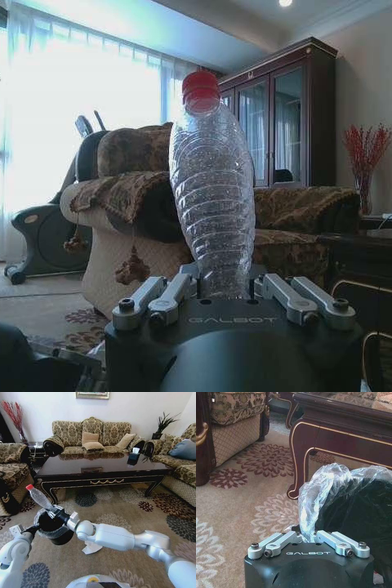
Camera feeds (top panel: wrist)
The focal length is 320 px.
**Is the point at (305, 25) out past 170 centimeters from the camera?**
yes

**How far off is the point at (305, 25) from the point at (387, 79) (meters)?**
approx. 1.185 meters

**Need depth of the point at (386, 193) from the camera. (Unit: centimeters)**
approx. 264.6 centimeters

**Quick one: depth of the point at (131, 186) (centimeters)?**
approx. 97.9 centimeters

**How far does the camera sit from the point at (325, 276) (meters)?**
approx. 1.399 meters

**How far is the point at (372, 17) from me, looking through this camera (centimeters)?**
approx. 281.6 centimeters

